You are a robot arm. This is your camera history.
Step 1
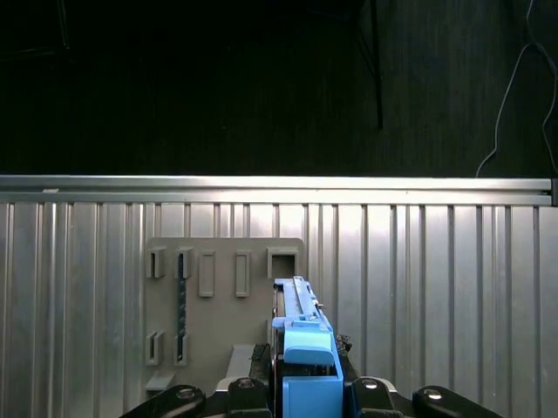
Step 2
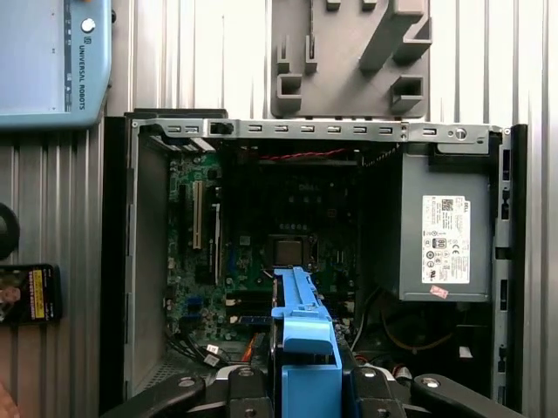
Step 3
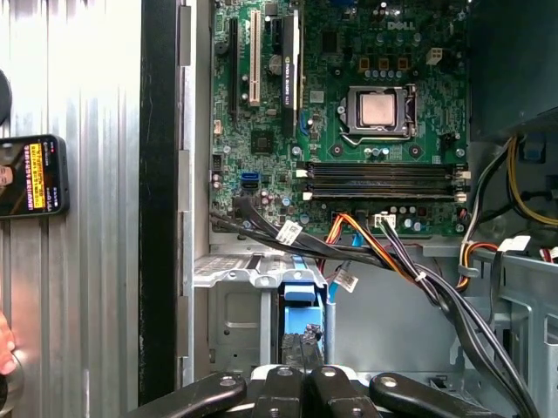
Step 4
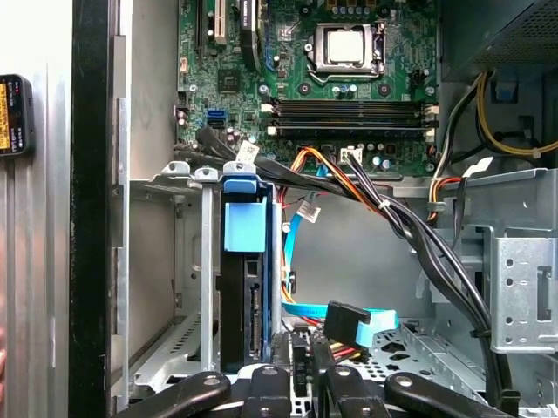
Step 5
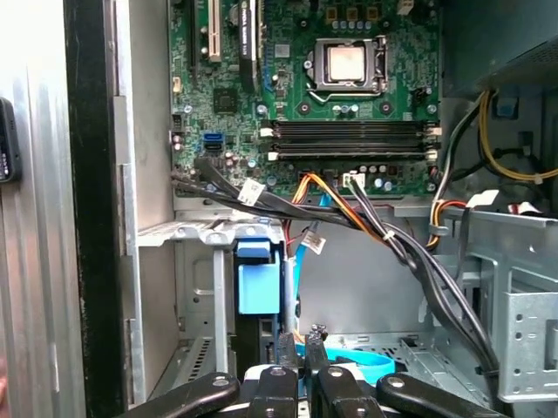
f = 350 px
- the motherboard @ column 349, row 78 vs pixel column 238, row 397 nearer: Pixel column 238, row 397.
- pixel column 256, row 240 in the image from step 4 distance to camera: 184 mm.
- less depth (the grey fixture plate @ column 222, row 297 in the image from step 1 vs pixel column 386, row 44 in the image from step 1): The grey fixture plate @ column 222, row 297 in the image from step 1.
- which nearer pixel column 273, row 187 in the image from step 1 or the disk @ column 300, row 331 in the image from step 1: The disk @ column 300, row 331 in the image from step 1.
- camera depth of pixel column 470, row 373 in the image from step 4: 242 mm.
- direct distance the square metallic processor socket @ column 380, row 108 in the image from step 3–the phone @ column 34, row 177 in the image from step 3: 341 mm.
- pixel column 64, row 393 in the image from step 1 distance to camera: 455 mm.
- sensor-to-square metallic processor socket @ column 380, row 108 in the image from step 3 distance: 324 mm.
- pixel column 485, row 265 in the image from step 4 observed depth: 322 mm.
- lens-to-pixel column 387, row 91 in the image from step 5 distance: 314 mm.
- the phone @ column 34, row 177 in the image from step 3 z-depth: 334 mm.
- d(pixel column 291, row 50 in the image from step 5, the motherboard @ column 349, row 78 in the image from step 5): 58 mm.
